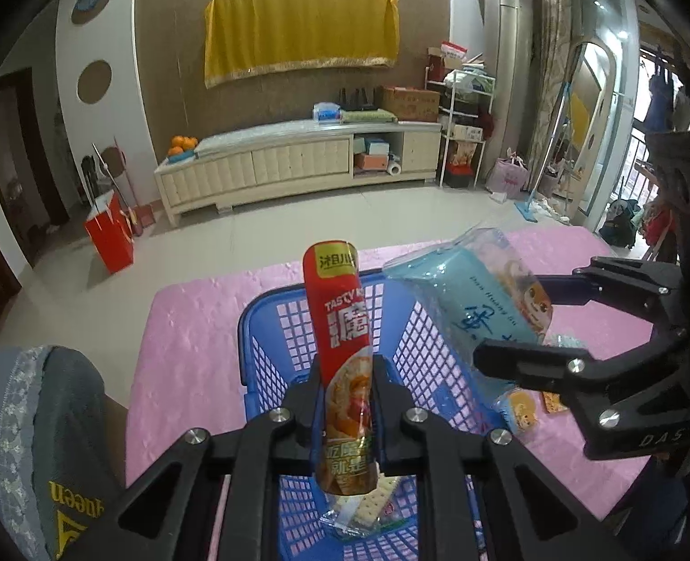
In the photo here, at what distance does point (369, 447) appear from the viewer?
8.7cm

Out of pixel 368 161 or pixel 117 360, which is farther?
pixel 368 161

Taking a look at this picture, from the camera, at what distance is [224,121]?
1.418 metres

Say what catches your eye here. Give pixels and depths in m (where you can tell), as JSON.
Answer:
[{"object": "pink tablecloth", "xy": [185, 325], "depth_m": 0.381}, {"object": "grey cushion", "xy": [40, 438]}, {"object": "red snack packet", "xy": [338, 312], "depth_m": 0.099}, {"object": "long cream cabinet", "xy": [297, 163], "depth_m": 1.424}, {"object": "blue plastic basket", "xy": [270, 330], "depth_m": 0.264}, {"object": "red paper bag", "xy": [110, 239], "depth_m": 1.039}]

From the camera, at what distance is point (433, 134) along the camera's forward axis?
1479mm

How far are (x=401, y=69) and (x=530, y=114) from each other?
3.220 feet

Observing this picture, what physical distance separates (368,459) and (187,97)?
1.924 meters

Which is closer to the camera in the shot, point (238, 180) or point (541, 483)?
point (541, 483)

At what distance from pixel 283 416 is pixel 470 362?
8.9 centimetres

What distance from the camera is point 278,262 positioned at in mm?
1176

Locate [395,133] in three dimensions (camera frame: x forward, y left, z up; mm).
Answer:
(1496, -304, 892)

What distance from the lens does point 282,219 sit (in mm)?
1410

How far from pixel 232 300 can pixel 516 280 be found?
40.2 centimetres

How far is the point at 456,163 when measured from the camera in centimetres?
159.4

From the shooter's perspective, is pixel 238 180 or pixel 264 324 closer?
pixel 264 324

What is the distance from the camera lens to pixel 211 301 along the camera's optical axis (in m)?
0.418

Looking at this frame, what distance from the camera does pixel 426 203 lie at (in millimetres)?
1542

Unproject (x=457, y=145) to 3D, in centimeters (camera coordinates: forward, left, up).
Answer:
(150.6, -71.2, 86.2)
